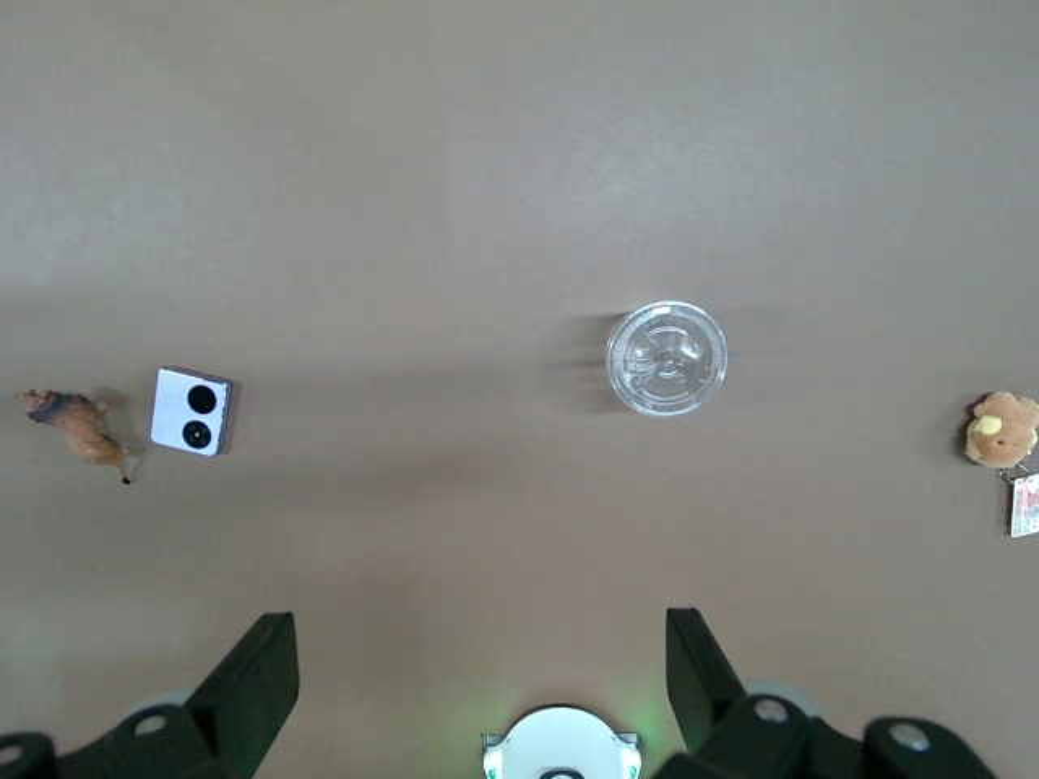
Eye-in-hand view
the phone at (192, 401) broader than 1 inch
Yes.
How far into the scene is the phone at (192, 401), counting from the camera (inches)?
Approximately 26.1 inches.
